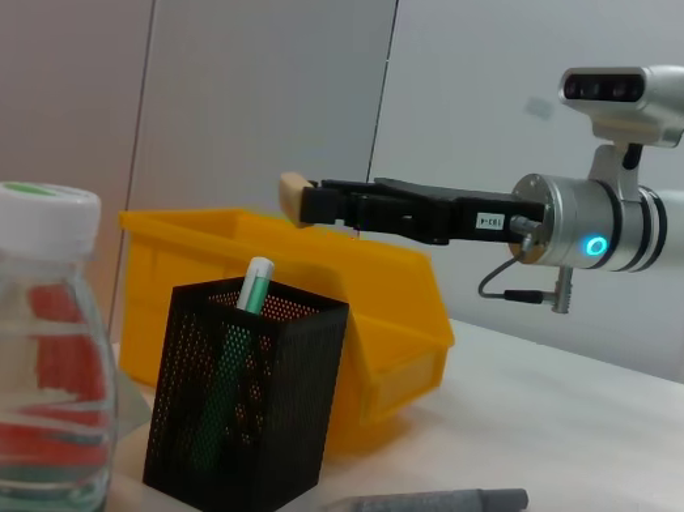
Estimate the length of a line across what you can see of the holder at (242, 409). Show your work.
Real span ≈ 9.9 cm
Edge pixels: (159, 371), (332, 403)
Span in the image = √((332 − 159)² + (403 − 371)²) = 176 px
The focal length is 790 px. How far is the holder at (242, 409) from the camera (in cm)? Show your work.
Depth = focal length × real span ÷ span in the image = 790 × 9.9 ÷ 176 = 44.4 cm
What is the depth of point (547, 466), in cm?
56.1
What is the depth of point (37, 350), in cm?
23.5
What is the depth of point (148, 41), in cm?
63.8
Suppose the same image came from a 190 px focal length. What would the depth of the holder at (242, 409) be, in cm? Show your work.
Depth = focal length × real span ÷ span in the image = 190 × 9.9 ÷ 176 = 10.7 cm
